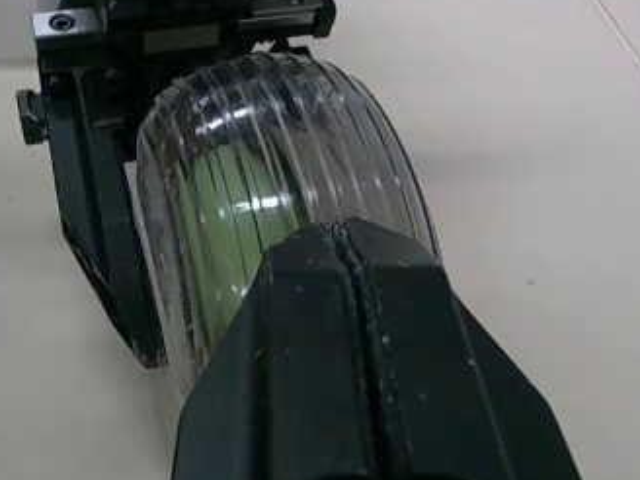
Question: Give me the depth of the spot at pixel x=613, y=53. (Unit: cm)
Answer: Looks like 32.5 cm.

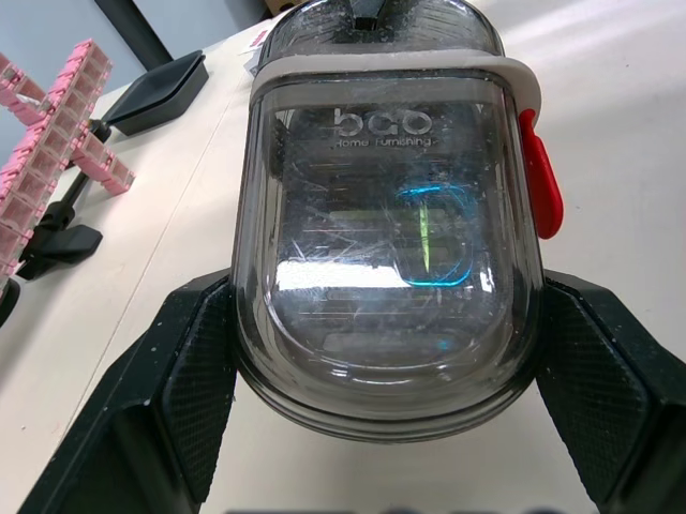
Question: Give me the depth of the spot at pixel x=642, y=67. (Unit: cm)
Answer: Looks like 20.7 cm.

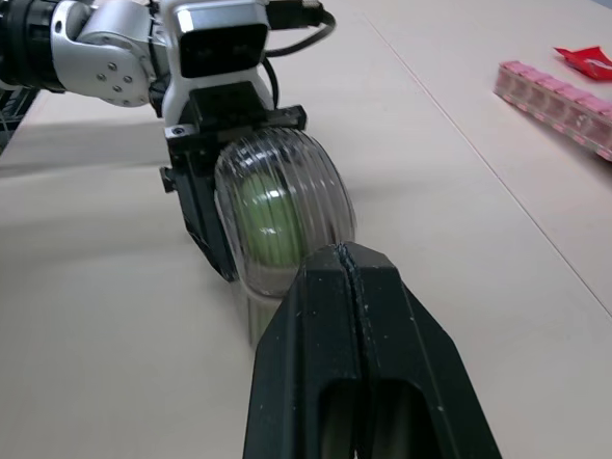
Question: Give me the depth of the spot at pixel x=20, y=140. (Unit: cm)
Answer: Looks like 34.5 cm.

